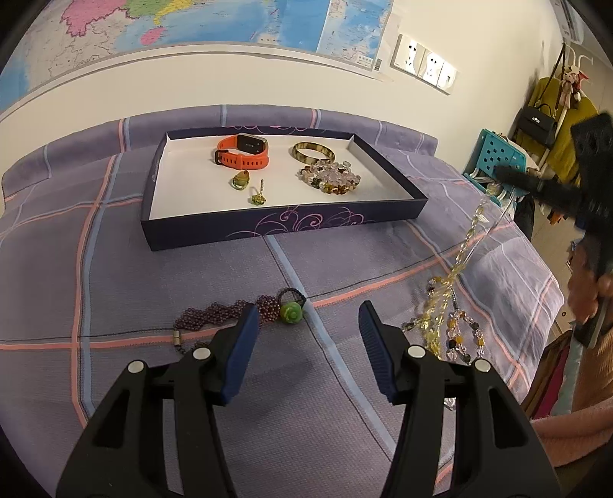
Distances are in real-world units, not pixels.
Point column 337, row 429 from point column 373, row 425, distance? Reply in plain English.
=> The Euclidean distance from point column 337, row 429 to point column 373, row 425 measures 2.4 centimetres.
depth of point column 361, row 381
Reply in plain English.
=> The distance from the camera to point column 361, row 381 is 13.0 centimetres.
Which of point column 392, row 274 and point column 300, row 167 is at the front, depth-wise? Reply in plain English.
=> Of point column 392, row 274 and point column 300, row 167, nearest the camera position is point column 392, row 274.
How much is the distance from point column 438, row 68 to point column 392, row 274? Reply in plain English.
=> Taking depth into account, point column 438, row 68 and point column 392, row 274 are 57.8 centimetres apart.
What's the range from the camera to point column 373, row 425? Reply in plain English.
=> Along the camera's viewing axis, point column 373, row 425 is 10.9 centimetres out.
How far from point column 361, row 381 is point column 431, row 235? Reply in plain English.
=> The distance from point column 431, row 235 to point column 361, row 381 is 20.3 centimetres.
